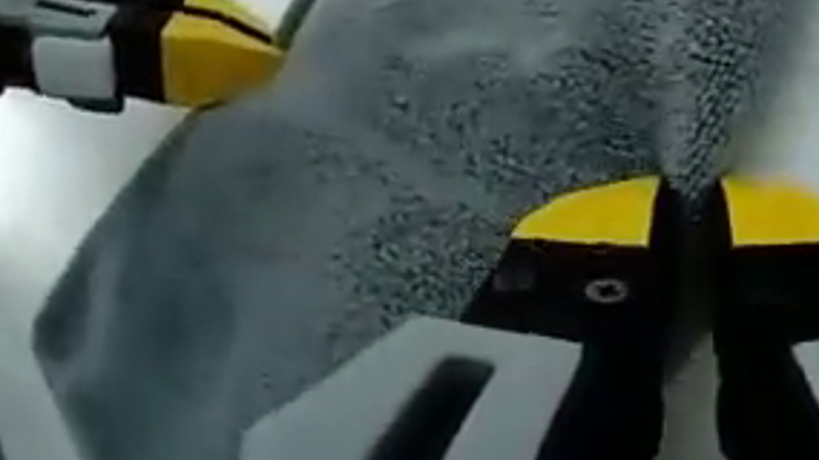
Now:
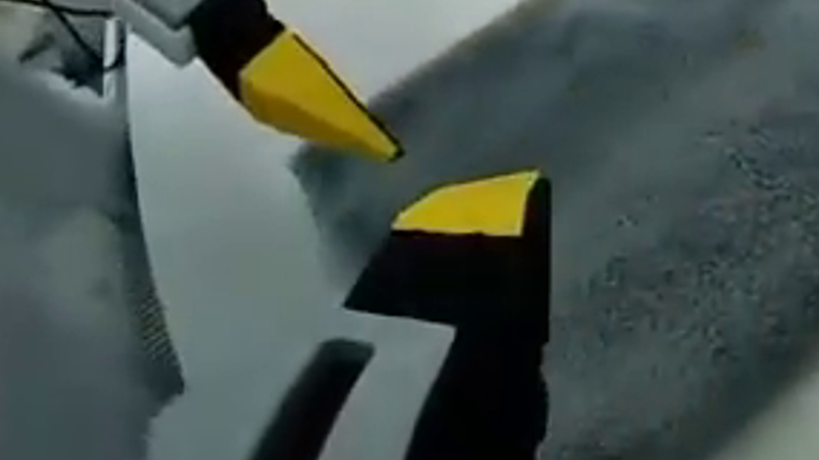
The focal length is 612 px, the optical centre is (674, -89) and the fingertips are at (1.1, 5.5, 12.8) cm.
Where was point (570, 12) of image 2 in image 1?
[249, 91]
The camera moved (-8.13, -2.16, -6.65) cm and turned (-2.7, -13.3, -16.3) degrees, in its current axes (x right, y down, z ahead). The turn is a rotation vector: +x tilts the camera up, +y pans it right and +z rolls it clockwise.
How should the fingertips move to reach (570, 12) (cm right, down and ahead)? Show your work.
In image 1: (249, 91)
Lens distortion: too large to triangulate
Depth by eye ≈ 25.0 cm
Right of the camera = (x − centre x) × depth ÷ focal length = (570 − 674) × 25.0 ÷ 612 = -4.2 cm
Down from the camera = (y − centre y) × depth ÷ focal length = (12 − (-89)) × 25.0 ÷ 612 = 4.1 cm
From the fingertips = (right, down, depth) − fingertips = (-4.2, 4.1, 25.0) − (1.1, 5.5, 12.8) = (-5.3, -1.4, 12.2) cm
Between the fingers? no
